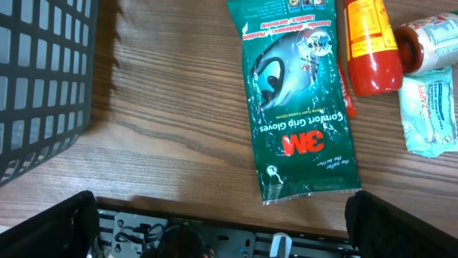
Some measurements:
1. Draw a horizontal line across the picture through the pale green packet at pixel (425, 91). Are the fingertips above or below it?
Below
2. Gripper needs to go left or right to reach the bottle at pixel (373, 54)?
Right
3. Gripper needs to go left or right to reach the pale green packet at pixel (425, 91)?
Right
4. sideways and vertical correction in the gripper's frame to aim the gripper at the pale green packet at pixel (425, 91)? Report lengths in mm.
Right 262 mm, down 56 mm
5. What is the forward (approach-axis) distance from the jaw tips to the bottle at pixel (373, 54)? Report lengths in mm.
248 mm
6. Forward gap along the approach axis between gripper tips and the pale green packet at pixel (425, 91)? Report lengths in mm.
251 mm
